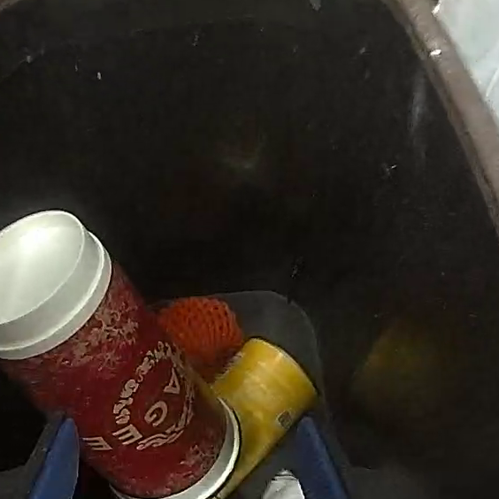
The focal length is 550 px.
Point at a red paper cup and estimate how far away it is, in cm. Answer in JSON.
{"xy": [42, 296], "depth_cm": 19.5}
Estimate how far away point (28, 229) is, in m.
0.212
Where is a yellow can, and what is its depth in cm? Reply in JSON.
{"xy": [263, 385], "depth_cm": 34.7}
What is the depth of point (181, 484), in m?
0.278
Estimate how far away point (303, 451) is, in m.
0.107
